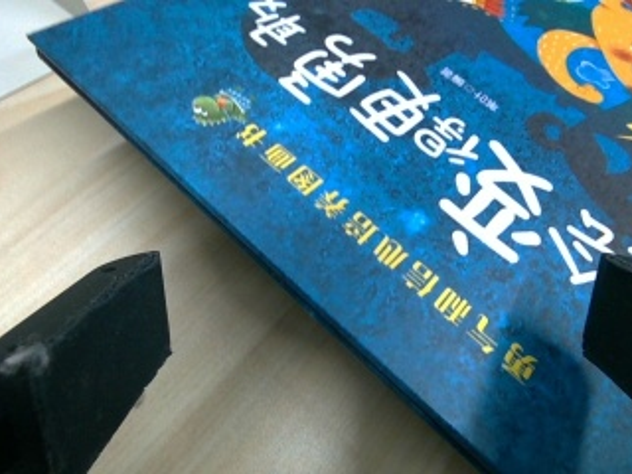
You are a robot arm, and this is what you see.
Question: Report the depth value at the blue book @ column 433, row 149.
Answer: 12.1 centimeters.

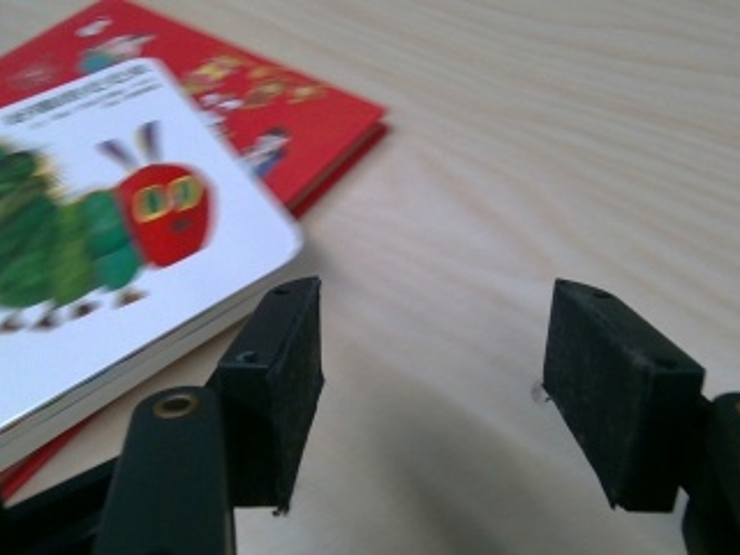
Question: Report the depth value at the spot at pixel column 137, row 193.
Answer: 15.4 centimeters.

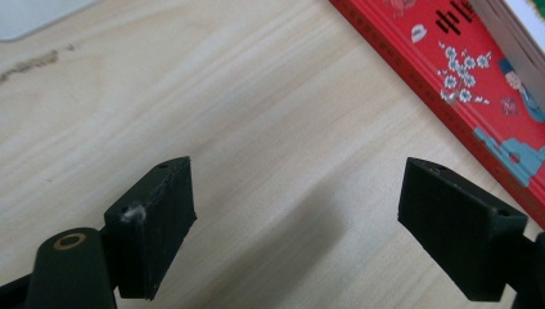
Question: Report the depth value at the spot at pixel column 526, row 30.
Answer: 14.3 centimeters.

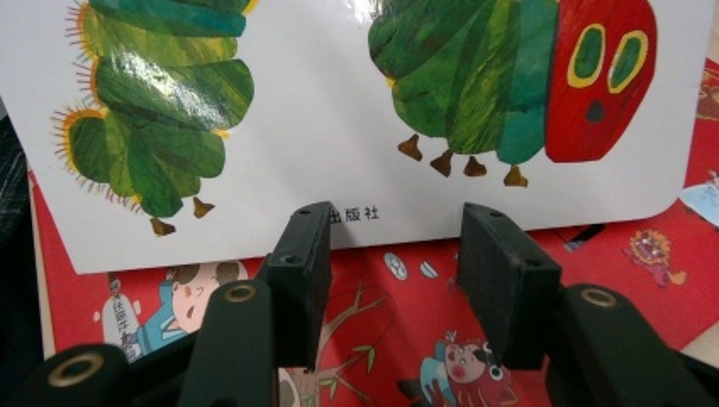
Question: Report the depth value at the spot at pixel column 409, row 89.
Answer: 8.6 centimeters.

